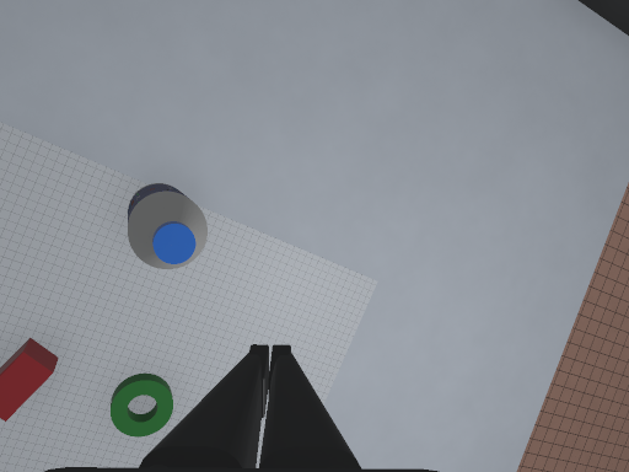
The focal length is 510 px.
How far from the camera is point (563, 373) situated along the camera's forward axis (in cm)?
181.4

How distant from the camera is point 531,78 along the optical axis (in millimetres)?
698

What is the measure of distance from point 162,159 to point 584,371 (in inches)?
71.58

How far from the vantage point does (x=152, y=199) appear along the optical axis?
41.5 cm

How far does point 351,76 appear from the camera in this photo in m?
0.611

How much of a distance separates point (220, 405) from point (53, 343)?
498mm

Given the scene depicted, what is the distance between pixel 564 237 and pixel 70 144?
67.3 centimetres

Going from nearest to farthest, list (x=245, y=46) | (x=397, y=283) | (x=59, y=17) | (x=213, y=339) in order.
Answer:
(x=59, y=17)
(x=245, y=46)
(x=213, y=339)
(x=397, y=283)

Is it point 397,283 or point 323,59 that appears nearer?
point 323,59

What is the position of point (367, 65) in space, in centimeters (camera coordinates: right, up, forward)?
(6.4, 20.5, 61.6)

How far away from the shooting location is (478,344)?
0.738 meters

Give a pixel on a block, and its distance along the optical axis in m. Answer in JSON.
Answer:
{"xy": [23, 376], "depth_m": 0.499}

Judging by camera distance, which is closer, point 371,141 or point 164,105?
point 164,105

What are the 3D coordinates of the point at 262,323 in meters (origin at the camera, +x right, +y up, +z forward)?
(-0.063, -0.106, 0.619)

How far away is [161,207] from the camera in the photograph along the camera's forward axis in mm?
405

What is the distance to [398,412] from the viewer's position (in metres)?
0.709

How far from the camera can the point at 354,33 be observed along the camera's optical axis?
1.981 feet

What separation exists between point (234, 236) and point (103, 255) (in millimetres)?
141

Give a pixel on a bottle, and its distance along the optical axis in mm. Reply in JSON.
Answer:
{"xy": [168, 236], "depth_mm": 369}
